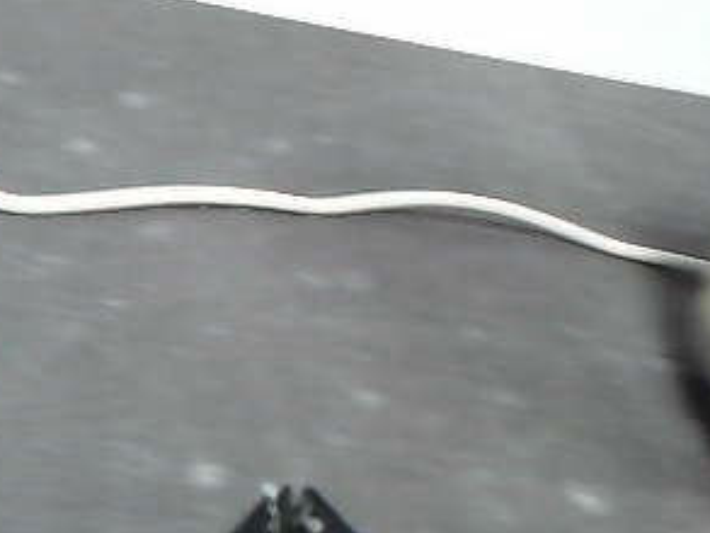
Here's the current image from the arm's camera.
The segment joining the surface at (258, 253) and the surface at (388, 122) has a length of 8 inches.
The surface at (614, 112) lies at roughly 28 inches from the camera.
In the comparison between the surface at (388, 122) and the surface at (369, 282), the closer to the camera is the surface at (369, 282).
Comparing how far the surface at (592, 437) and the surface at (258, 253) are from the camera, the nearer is the surface at (592, 437).
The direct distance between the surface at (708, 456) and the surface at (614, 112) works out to 14 inches.
